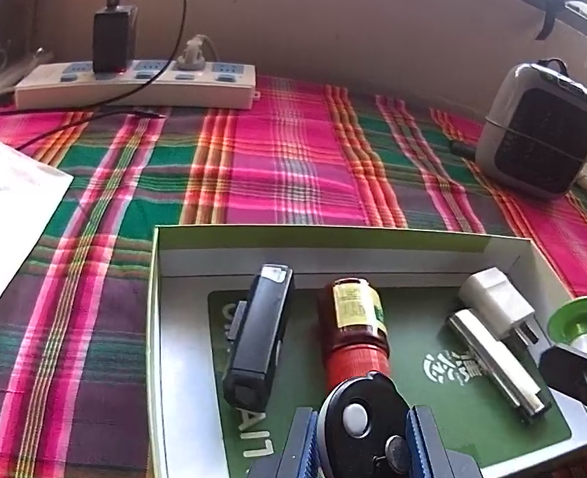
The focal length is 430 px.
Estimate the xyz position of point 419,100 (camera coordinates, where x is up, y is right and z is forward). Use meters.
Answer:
(0.199, 0.168, 0.558)

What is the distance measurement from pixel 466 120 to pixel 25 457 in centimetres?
59.6

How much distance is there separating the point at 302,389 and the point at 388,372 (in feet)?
0.137

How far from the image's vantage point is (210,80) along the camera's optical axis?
1.306 ft

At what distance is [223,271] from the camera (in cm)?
23.1

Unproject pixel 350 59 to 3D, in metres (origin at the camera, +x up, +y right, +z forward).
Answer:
(0.244, 0.068, 0.536)

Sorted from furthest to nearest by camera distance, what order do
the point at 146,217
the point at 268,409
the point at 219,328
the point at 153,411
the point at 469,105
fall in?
the point at 469,105 > the point at 146,217 > the point at 219,328 > the point at 268,409 > the point at 153,411

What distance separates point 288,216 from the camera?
287 millimetres

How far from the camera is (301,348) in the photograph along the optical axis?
0.673 feet

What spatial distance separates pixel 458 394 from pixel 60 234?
0.252 meters

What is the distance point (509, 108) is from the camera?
0.363 meters

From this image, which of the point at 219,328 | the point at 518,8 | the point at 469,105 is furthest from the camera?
the point at 469,105

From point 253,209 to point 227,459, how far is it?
0.169 meters

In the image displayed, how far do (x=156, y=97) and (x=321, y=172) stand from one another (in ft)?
0.619

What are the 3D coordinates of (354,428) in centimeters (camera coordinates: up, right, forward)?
(-4.8, 1.5, 10.0)

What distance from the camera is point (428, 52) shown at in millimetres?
520

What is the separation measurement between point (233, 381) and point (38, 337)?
0.359 feet

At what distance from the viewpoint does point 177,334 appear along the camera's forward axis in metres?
0.199

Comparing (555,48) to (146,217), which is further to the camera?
(555,48)

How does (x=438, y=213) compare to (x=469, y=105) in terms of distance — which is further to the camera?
(x=469, y=105)

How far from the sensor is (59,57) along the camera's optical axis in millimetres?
527

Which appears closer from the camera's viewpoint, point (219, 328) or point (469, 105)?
point (219, 328)

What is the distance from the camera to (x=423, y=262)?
25.8cm
